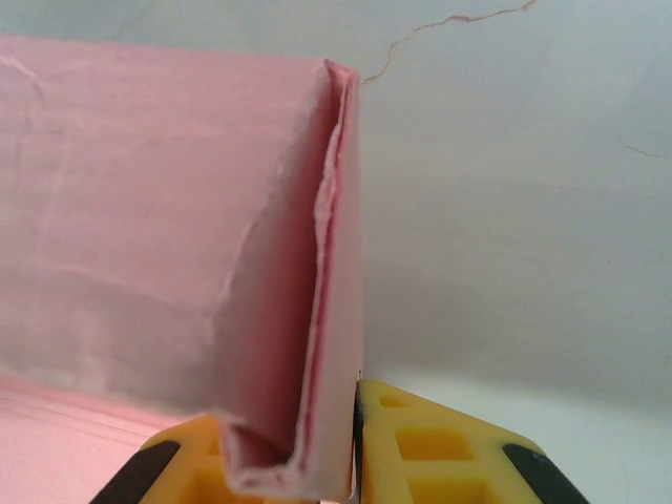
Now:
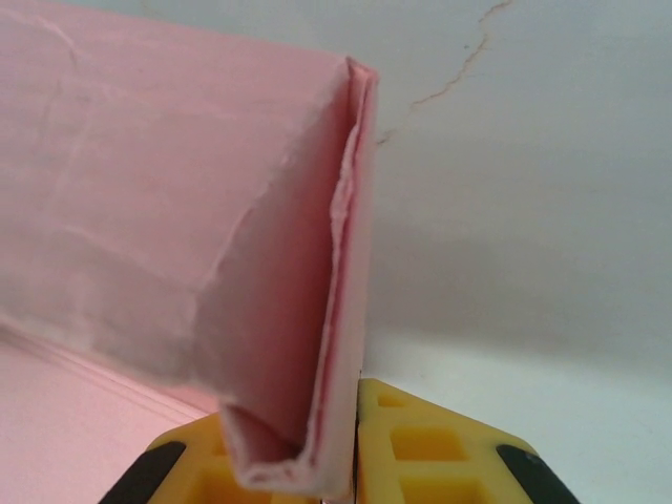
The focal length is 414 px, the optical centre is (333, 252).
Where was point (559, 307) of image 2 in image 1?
[421, 336]
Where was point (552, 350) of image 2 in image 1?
[416, 376]
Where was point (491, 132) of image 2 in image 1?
[364, 183]
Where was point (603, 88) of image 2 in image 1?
[453, 146]
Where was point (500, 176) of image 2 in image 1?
[371, 221]
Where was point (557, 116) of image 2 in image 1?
[417, 169]
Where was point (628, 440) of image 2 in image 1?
hidden
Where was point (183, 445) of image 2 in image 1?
on the gripper
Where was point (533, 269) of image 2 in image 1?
[399, 302]
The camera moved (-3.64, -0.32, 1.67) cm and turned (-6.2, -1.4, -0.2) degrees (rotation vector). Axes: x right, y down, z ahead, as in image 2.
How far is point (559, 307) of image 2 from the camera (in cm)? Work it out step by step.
In image 1: (421, 336)
Lens distortion: small
Without the rotation = (421, 336) rotated by (6.2, 1.4, 0.2) degrees = (430, 291)
Parallax in x = 430 - 559 = -129 px
Pixels from centre = 430 - 333 = 97 px
Depth = (focal length × move right - pixels from centre × move ahead) / parallax = (414 × (-3.64) - 97 × 1.67) / (-129) = (-1506.96 - 161.99) / (-129) = -1668.95 / (-129) = 12.9 cm
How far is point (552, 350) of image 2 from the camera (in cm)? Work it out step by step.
In image 1: (416, 376)
Lens distortion: small
Without the rotation = (416, 376) rotated by (6.2, 1.4, 0.2) degrees = (424, 329)
Parallax in x = 424 - 552 = -128 px
Pixels from centre = 424 - 333 = 91 px
Depth = (focal length × move right - pixels from centre × move ahead) / parallax = (414 × (-3.64) - 91 × 1.67) / (-128) = (-1506.96 - 151.97) / (-128) = -1658.93 / (-128) = 13.0 cm
